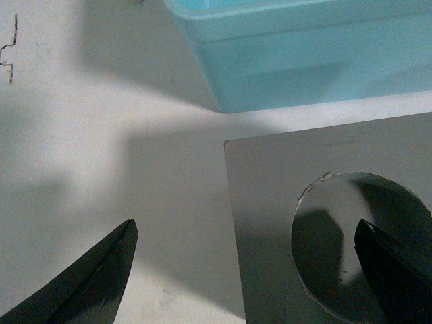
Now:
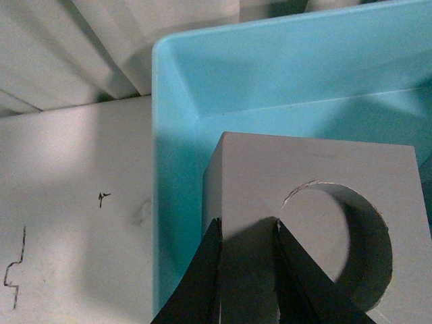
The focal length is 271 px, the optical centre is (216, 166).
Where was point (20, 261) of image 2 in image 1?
[13, 43]
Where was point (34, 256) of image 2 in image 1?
[28, 38]
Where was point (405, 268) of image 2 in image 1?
out of view
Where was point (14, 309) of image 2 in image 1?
[10, 83]
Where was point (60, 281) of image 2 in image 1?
[57, 57]
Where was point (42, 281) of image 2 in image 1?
[38, 59]
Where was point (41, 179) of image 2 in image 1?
out of view
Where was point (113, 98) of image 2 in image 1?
out of view
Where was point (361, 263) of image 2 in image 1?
moved
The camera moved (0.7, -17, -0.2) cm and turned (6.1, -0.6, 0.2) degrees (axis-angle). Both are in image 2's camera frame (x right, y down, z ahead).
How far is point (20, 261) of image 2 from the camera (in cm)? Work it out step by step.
In image 1: (13, 43)
Lens distortion: small
Without the rotation = (13, 43) rotated by (-6.1, 0.6, -0.2) degrees = (25, 78)
Parallax in y = 78 - 261 = -183 px
Pixels from centre = 78 - 166 = -88 px
Depth = (focal length * move down - pixels from centre * move ahead) / parallax = (271 * (-17) - (-88) * (-0.2)) / (-183) = (-4607 - 17.6) / (-183) = -4624.6 / (-183) = 25.3 cm
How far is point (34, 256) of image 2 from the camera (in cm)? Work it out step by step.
In image 1: (28, 38)
Lens distortion: small
Without the rotation = (28, 38) rotated by (-6.1, 0.6, -0.2) degrees = (40, 73)
Parallax in y = 73 - 256 = -183 px
Pixels from centre = 73 - 166 = -93 px
Depth = (focal length * move down - pixels from centre * move ahead) / parallax = (271 * (-17) - (-93) * (-0.2)) / (-183) = (-4607 - 18.6) / (-183) = -4625.6 / (-183) = 25.3 cm
